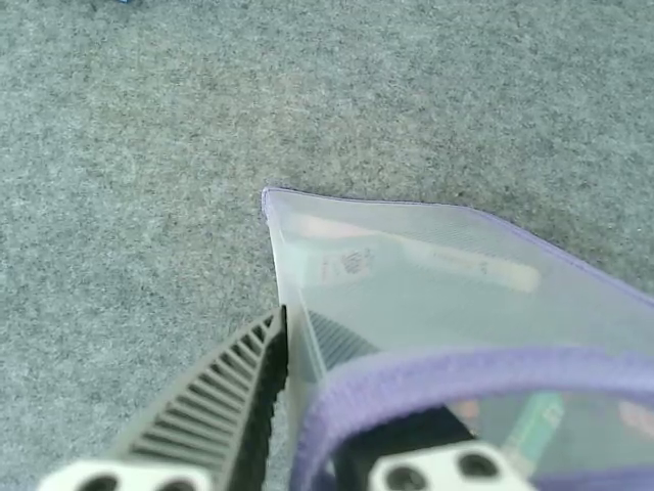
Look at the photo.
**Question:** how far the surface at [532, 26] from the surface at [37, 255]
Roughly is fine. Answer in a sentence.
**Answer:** The distance from the surface at [532, 26] to the surface at [37, 255] is 35cm.

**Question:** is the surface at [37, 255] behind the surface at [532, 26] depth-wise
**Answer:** Nope

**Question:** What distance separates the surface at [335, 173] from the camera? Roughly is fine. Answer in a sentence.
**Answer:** The surface at [335, 173] has a depth from the camera of 29cm.

